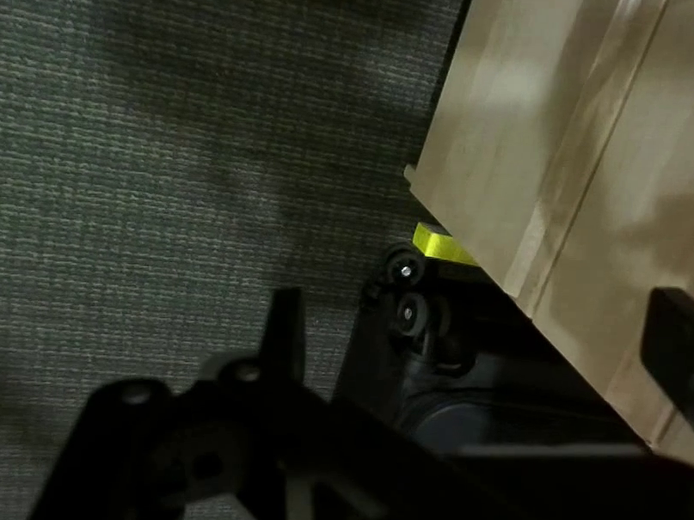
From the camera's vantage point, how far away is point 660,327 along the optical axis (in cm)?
15.2

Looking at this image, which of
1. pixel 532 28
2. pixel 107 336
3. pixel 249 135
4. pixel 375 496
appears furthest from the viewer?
pixel 107 336

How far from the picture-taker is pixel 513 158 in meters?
0.529

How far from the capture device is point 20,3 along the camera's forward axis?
65.1cm

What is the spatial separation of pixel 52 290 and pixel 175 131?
25.2 centimetres

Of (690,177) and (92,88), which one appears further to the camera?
(92,88)

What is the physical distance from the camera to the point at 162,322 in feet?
2.730

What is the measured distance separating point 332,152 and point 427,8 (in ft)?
0.672

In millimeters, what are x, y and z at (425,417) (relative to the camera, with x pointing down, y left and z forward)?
(175, -87, 702)

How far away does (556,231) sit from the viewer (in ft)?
1.498

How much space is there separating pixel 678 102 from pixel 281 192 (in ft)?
1.676

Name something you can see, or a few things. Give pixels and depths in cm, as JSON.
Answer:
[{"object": "black wheeled case", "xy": [469, 420], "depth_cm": 70.8}]

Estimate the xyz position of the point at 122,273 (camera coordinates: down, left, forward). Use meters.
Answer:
(0.017, 0.279, 0.793)

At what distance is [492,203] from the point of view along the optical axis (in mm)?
552

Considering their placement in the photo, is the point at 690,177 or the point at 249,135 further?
the point at 249,135

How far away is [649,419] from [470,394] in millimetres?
365

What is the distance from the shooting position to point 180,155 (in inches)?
29.50

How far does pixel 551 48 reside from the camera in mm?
502
